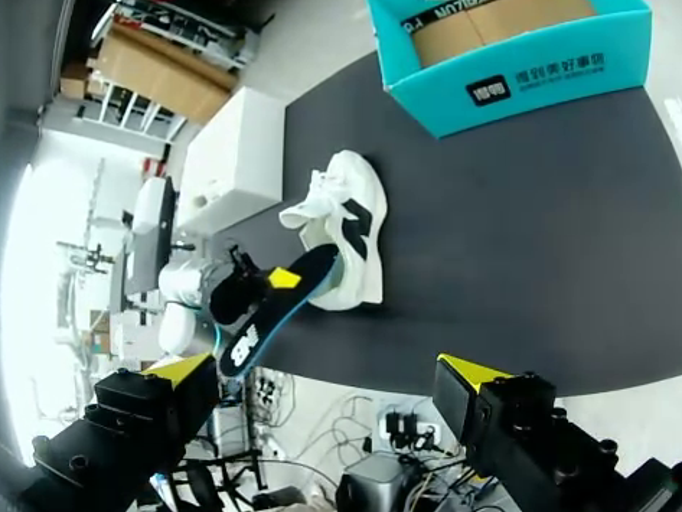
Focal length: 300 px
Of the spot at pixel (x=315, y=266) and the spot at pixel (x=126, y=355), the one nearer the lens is the spot at pixel (x=315, y=266).
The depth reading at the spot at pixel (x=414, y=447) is 97.8 cm.
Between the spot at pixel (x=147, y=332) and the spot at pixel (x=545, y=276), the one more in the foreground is the spot at pixel (x=545, y=276).
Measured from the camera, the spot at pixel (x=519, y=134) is 37.5 cm away.
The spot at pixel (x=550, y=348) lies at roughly 32.0 cm from the camera.
